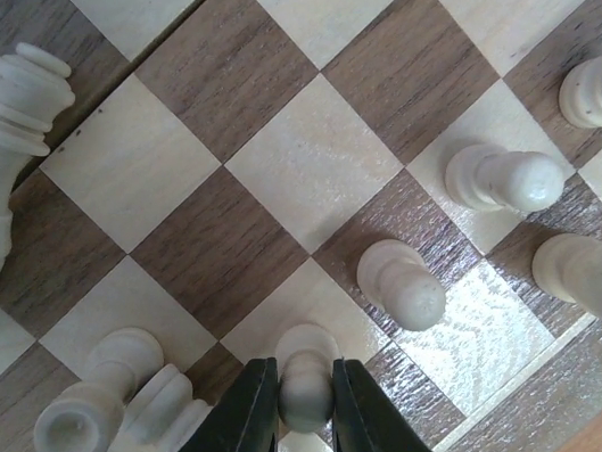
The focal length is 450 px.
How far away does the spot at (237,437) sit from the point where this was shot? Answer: The spot at (237,437) sits 6.1 cm from the camera.
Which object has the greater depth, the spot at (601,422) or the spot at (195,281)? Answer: Of the spot at (601,422) and the spot at (195,281), the camera is farther from the spot at (601,422).
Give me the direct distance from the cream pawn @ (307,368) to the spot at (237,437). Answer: Taking depth into account, the cream pawn @ (307,368) and the spot at (237,437) are 3.0 cm apart.
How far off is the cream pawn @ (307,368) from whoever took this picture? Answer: Along the camera's viewing axis, the cream pawn @ (307,368) is 8.9 cm out.
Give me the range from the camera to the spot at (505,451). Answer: Seen from the camera, the spot at (505,451) lies at a depth of 11.7 cm.
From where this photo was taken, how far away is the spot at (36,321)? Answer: The z-distance from the camera to the spot at (36,321) is 10.5 cm.
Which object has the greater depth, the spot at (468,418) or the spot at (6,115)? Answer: Between the spot at (468,418) and the spot at (6,115), the greater distance from the camera belongs to the spot at (468,418).
